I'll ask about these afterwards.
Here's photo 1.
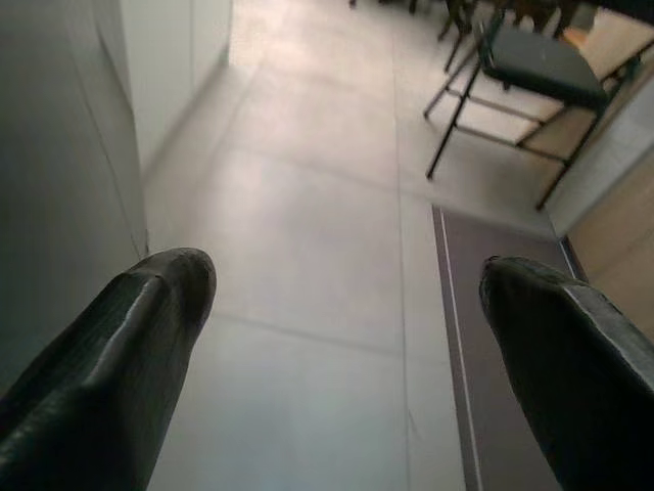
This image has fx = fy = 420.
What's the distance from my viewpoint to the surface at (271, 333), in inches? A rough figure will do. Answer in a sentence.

Looking through the camera, the surface at (271, 333) is about 35 inches away.

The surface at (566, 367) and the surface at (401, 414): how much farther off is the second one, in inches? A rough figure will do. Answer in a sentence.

The distance from the camera to the surface at (401, 414) exceeds that to the surface at (566, 367) by 31 inches.

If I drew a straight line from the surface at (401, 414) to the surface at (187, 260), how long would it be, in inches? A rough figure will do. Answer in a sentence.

The surface at (401, 414) and the surface at (187, 260) sit about 35 inches from each other.

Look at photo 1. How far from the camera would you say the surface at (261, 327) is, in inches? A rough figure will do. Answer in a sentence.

Along the camera's viewing axis, the surface at (261, 327) is 35 inches out.

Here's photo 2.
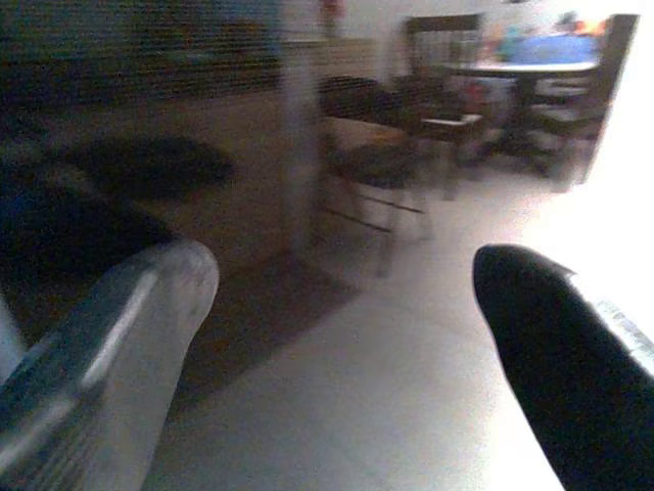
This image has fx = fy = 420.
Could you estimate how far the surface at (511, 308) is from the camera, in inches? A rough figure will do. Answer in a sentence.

The surface at (511, 308) lies at roughly 3 inches from the camera.

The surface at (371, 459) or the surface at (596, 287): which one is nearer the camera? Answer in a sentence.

Looking at the surface at (371, 459) and the surface at (596, 287), what sits nearer the lens is the surface at (596, 287).

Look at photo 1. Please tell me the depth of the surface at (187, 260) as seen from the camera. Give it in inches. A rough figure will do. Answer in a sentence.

From the lens, the surface at (187, 260) is about 3 inches away.

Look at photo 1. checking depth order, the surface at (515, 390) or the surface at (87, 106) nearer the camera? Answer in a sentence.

The surface at (515, 390) and the surface at (87, 106) differ in depth, and the closer of them is the surface at (515, 390).

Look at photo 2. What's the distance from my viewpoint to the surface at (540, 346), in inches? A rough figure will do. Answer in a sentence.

Along the camera's viewing axis, the surface at (540, 346) is 3 inches out.

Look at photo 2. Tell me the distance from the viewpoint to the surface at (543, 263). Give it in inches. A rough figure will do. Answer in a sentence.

From where the picture was taken, the surface at (543, 263) is about 3 inches away.

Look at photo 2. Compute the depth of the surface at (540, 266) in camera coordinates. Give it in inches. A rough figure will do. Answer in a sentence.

Looking through the camera, the surface at (540, 266) is about 3 inches away.

